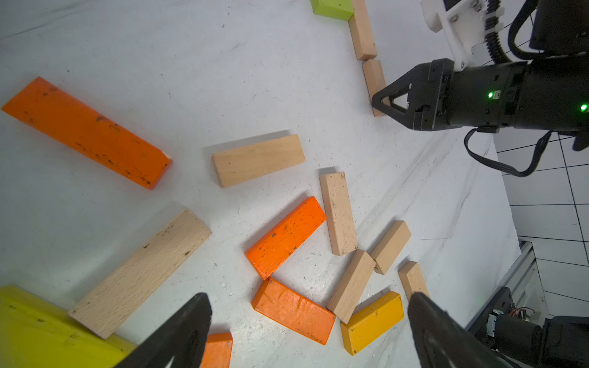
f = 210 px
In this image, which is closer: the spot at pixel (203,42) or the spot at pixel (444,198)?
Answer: The spot at pixel (203,42)
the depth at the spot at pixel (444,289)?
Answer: Approximately 34 centimetres
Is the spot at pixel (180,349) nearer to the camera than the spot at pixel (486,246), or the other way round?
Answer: The spot at pixel (180,349)
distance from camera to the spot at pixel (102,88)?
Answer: Approximately 16 centimetres
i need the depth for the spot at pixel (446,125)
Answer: Approximately 24 centimetres
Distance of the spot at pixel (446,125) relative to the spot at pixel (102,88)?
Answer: Approximately 33 centimetres
